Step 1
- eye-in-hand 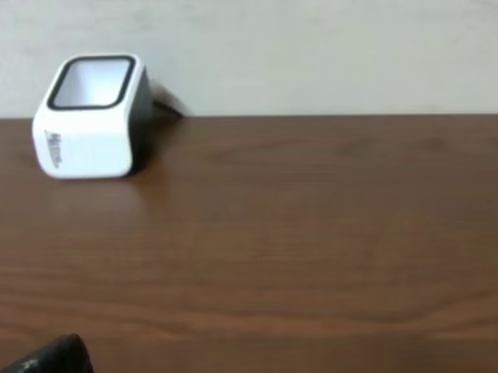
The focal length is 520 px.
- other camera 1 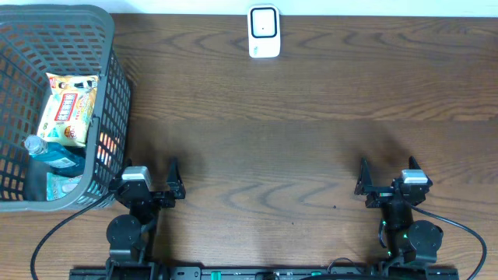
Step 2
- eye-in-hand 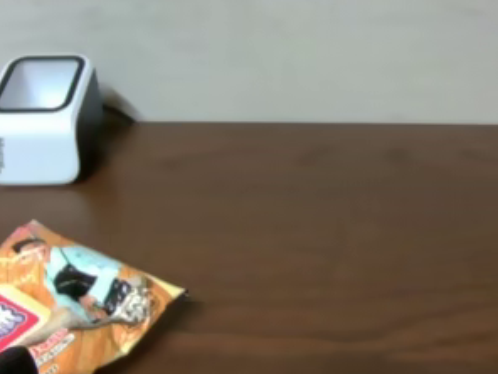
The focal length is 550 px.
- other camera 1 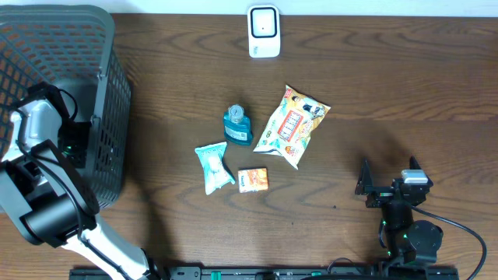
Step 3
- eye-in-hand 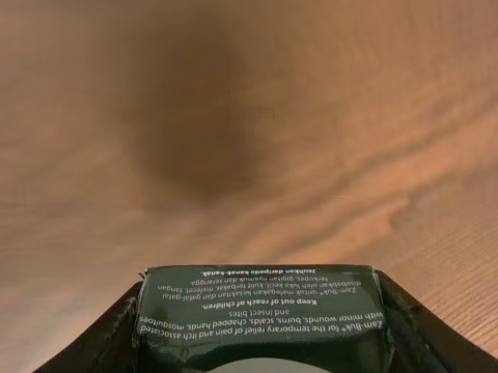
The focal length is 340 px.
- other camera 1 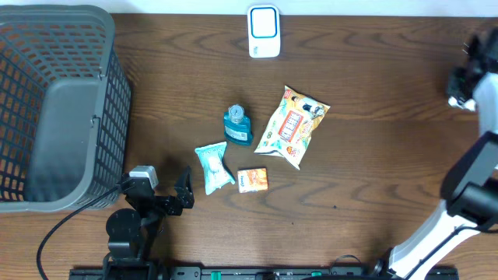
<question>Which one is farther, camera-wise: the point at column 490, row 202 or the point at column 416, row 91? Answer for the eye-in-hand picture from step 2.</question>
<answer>point at column 416, row 91</answer>
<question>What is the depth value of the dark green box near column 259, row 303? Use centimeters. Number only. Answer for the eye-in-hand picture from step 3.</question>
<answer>7</answer>
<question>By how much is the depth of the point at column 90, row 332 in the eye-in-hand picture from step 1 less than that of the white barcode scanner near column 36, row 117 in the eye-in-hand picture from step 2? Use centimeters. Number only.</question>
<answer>14</answer>
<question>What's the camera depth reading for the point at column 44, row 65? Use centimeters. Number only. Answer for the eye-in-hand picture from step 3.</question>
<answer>17</answer>
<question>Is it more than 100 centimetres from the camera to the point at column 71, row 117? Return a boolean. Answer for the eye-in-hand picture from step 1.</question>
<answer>false</answer>
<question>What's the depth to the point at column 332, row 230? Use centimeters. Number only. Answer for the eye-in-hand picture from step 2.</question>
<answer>42</answer>
